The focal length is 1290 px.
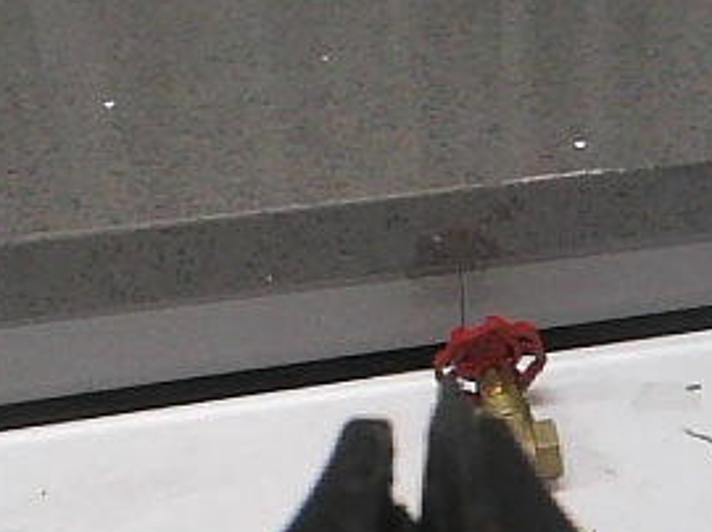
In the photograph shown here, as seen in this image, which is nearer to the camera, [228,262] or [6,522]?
[6,522]

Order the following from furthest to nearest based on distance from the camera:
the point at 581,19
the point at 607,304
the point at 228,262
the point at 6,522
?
the point at 581,19 → the point at 607,304 → the point at 228,262 → the point at 6,522

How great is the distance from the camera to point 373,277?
23.77 inches

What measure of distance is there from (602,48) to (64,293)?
1.099ft

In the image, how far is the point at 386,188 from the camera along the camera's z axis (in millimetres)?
592

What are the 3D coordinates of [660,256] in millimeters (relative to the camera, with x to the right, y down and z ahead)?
(147, -4, 618)

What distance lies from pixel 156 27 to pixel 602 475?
1.431 ft

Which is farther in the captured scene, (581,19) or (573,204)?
(581,19)

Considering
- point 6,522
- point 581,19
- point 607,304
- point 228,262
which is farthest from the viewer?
point 581,19

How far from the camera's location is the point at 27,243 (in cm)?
57.5

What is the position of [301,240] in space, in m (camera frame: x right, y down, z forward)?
(-0.024, -0.011, 0.589)

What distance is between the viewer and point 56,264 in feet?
1.907

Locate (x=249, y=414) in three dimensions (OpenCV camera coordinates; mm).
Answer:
(-49, 69, 607)

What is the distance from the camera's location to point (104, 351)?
1.997 ft

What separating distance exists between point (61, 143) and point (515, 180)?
239 mm

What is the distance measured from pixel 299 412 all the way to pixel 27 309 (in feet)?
0.428

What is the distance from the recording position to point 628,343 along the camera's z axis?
63.2 centimetres

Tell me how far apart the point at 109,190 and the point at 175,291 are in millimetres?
60

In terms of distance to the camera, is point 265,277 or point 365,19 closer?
point 265,277

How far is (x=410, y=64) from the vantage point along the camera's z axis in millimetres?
733

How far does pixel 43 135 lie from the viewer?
0.679m

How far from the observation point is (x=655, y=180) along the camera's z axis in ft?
1.940

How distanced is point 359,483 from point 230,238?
0.479 m
